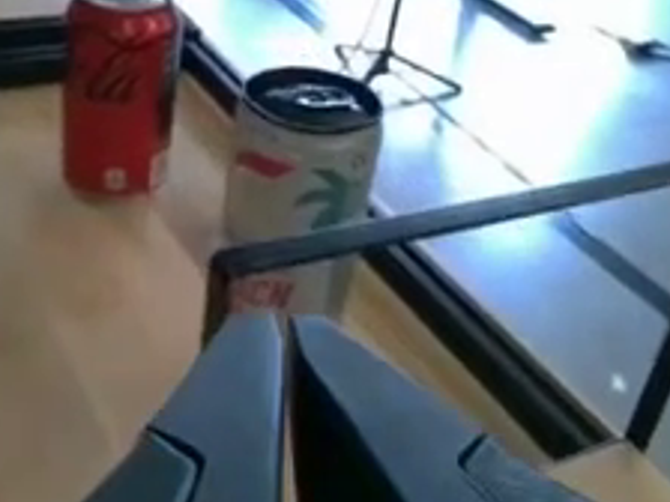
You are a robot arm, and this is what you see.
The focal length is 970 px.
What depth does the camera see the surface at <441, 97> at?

about 276.4 centimeters

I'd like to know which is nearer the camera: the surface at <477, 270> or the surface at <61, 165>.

the surface at <61, 165>

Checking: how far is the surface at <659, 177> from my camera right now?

about 31.5 centimeters

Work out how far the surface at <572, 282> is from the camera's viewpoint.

about 214.2 centimeters

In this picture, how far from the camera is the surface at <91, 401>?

about 43.6 centimeters

